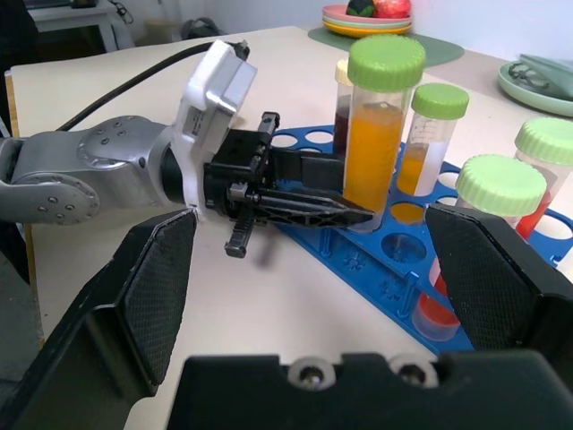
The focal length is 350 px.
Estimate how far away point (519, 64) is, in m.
0.549
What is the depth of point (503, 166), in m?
0.158
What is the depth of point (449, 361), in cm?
4.8
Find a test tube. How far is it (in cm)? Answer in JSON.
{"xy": [387, 63], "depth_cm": 15.5}
